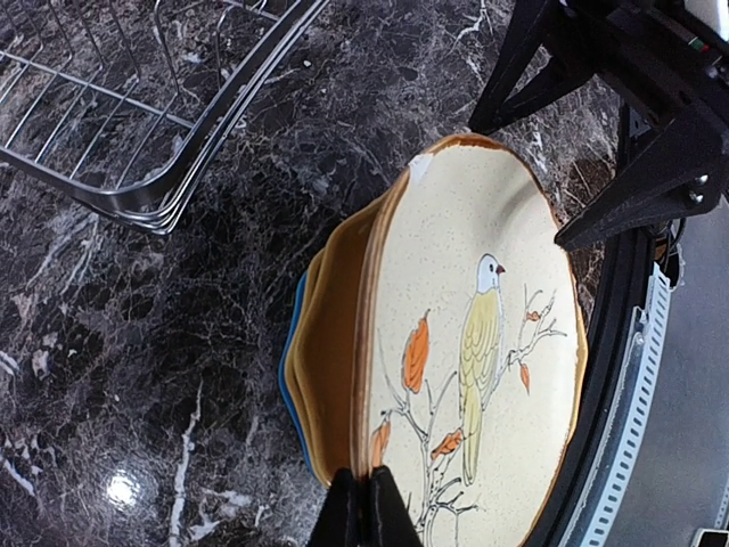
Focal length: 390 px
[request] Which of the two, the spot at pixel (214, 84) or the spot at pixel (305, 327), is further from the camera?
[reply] The spot at pixel (214, 84).
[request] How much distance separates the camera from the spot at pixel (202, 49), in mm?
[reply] About 238 millimeters.
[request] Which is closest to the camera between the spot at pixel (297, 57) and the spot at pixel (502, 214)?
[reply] The spot at pixel (502, 214).
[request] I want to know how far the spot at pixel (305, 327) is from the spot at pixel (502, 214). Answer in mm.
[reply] About 105 millimeters.
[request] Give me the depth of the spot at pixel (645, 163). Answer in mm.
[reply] About 104 millimeters.
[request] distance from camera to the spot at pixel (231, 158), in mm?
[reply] About 228 millimeters.
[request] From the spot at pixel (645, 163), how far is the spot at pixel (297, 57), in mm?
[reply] About 245 millimeters.
